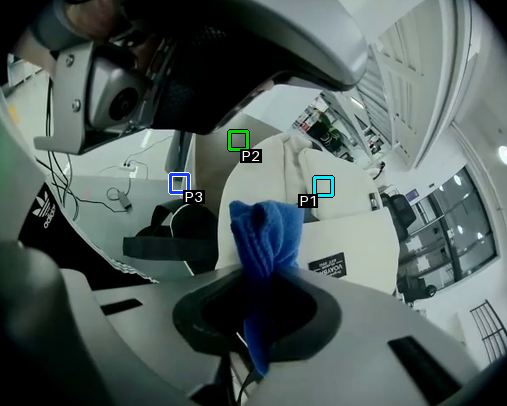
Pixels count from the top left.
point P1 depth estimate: 16 centimetres
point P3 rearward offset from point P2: 68 centimetres
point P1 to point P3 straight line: 112 centimetres
